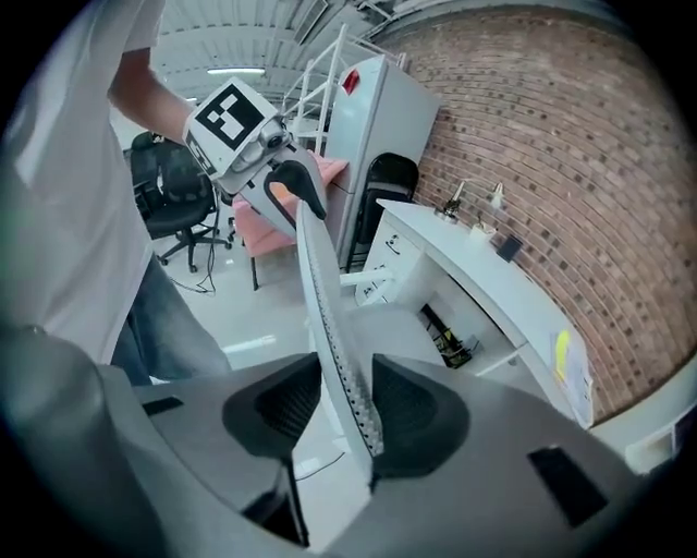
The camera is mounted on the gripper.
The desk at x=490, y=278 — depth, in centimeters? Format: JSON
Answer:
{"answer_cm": 47.3}
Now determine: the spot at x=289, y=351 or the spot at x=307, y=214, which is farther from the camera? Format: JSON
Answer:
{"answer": "spot at x=289, y=351"}
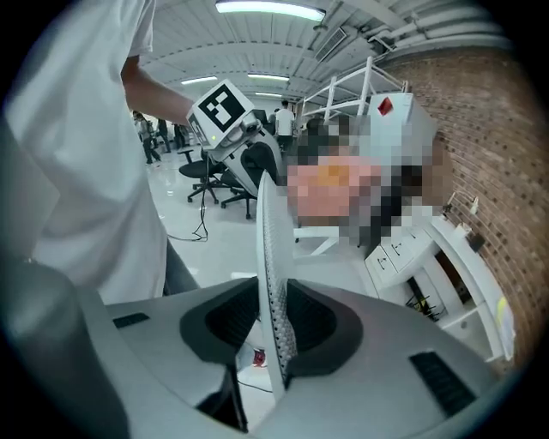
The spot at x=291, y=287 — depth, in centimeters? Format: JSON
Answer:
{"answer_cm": 9.7}
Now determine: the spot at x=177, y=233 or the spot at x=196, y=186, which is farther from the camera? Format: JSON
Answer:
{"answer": "spot at x=196, y=186"}
